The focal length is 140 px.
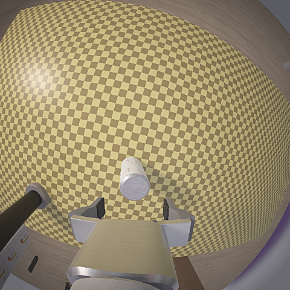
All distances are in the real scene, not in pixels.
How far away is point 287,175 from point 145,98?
0.986m

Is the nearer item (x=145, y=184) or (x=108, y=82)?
(x=145, y=184)

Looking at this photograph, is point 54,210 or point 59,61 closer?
point 59,61

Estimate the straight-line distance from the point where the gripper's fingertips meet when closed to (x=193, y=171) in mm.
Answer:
296

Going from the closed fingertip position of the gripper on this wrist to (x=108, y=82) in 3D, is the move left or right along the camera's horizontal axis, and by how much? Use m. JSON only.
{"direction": "left", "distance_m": 0.080}

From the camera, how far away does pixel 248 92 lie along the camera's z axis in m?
0.381

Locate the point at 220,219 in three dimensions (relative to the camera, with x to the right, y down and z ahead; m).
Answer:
(0.312, 0.305, 0.439)

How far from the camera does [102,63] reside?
11.95 inches

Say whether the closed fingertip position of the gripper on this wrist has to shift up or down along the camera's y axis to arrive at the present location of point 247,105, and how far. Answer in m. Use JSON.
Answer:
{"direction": "up", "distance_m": 0.209}

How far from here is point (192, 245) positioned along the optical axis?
0.438 m

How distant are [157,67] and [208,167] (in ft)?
1.082

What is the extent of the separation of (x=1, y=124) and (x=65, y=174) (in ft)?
1.007

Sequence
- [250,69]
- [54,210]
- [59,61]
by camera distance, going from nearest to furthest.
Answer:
1. [59,61]
2. [54,210]
3. [250,69]

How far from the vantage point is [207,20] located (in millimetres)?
1060

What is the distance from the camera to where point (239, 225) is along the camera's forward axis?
1.559 feet

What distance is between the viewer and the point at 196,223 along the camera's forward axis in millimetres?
419

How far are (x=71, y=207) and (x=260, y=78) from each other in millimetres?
860

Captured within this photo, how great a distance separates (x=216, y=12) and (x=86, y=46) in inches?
81.76

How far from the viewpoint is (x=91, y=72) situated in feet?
0.993

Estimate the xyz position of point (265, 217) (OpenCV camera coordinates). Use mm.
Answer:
(757, 450, 525)

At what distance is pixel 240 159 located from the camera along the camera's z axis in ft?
1.342

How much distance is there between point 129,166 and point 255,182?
0.559 m

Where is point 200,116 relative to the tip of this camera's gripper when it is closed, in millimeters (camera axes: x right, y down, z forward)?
(170, -147, 231)

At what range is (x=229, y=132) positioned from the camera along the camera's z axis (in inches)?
15.18

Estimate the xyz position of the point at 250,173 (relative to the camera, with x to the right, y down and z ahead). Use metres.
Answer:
(0.434, 0.114, 0.431)

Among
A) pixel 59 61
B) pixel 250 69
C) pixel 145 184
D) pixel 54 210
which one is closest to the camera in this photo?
pixel 145 184
